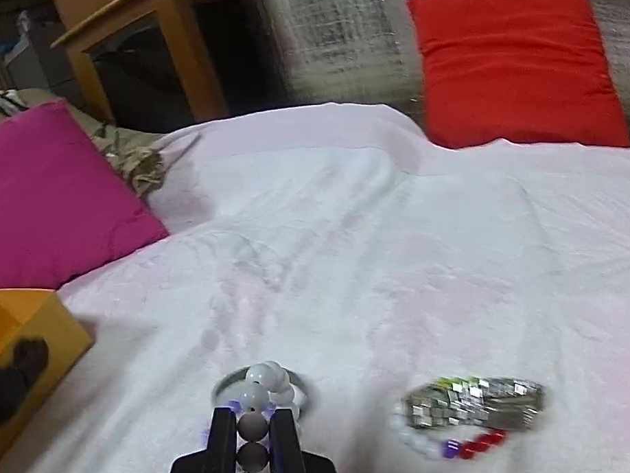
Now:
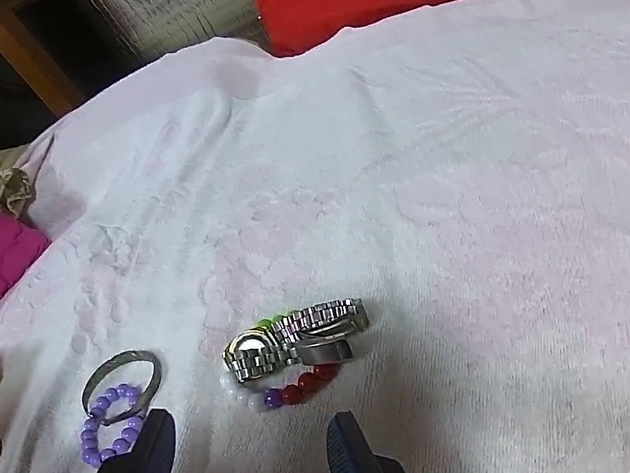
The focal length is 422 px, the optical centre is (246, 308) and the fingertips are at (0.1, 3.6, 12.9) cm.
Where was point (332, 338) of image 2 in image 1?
[519, 408]
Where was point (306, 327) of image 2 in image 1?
[491, 395]
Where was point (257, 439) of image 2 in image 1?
out of view
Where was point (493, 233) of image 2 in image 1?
out of view
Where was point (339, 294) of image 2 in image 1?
[515, 374]
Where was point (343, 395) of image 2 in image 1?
[512, 460]
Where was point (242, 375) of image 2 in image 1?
[424, 421]
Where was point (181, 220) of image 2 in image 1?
[347, 261]
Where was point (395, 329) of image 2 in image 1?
[561, 416]
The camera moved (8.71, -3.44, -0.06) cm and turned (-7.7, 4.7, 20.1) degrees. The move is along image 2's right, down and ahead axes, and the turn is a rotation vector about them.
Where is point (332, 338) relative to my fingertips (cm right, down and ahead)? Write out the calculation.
Match in image 1: (519, 408)
Lens distortion: too large to triangulate
Estimated depth ≈ 18.6 cm
Right of the camera = (x - centre x) * depth / focal length = (332 - 246) * 18.6 / 422 = 3.8 cm
Down from the camera = (y - centre y) * depth / focal length = (338 - 308) * 18.6 / 422 = 1.3 cm
Offset = (right, down, depth) - fingertips = (3.8, 1.3, 18.6) - (0.1, 3.6, 12.9) = (3.7, -2.3, 5.7) cm
Between the fingers? no
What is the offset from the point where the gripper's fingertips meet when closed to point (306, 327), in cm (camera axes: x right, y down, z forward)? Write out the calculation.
Match in image 1: (491, 395)
Lens distortion: too large to triangulate
Estimated depth ≈ 20.7 cm
Right of the camera = (x - centre x) * depth / focal length = (306 - 246) * 20.7 / 422 = 2.9 cm
Down from the camera = (y - centre y) * depth / focal length = (327 - 308) * 20.7 / 422 = 0.9 cm
Offset = (right, down, depth) - fingertips = (2.9, 0.9, 20.7) - (0.1, 3.6, 12.9) = (2.8, -2.7, 7.8) cm
Between the fingers? no
